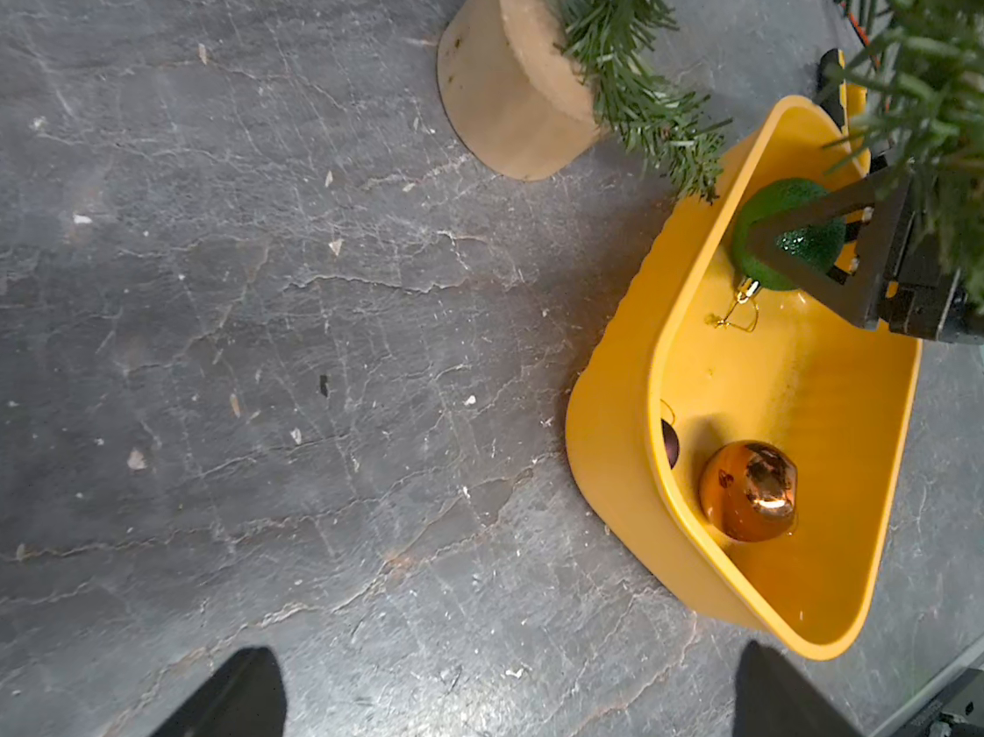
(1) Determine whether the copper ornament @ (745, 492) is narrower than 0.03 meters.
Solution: No
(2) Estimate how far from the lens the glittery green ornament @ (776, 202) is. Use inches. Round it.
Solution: Approx. 13 inches
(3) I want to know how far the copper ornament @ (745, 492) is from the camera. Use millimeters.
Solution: Approx. 298 millimeters
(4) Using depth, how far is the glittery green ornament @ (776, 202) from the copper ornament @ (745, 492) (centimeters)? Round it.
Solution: Approx. 15 centimeters
